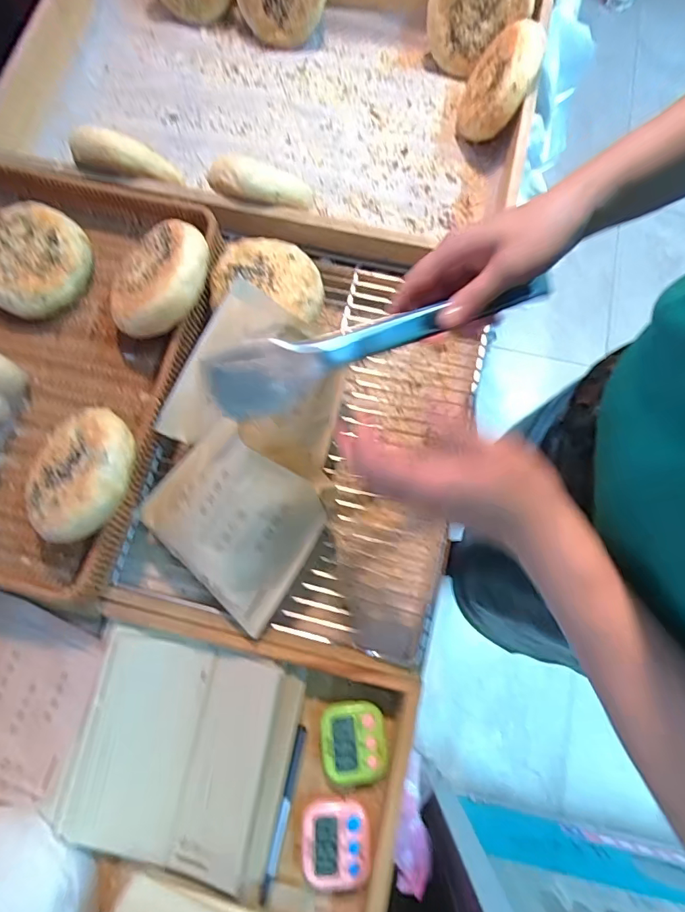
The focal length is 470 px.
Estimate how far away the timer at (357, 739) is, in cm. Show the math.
Endpoints: (353, 700), (353, 788)
Physical span ≈ 8.3 cm
Span in pixels = 788 - 700 = 88 px
Distance = focal length × physical span / span in pixels = 470 × 8.3 / 88 = 44.3 cm
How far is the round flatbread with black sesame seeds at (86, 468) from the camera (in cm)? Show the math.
Endpoints: (116, 414), (41, 538)
Physical span ≈ 12.9 cm
Span in pixels = √((116 - 41)² + (538 - 414)²) = 145 px
Distance = focal length × physical span / span in pixels = 470 × 12.9 / 145 = 41.8 cm
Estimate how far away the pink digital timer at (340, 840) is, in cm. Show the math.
Endpoints: (335, 799), (335, 893)
Physical span ≈ 8.4 cm
Span in pixels = 893 - 799 = 94 px
Distance = focal length × physical span / span in pixels = 470 × 8.4 / 94 = 42.0 cm
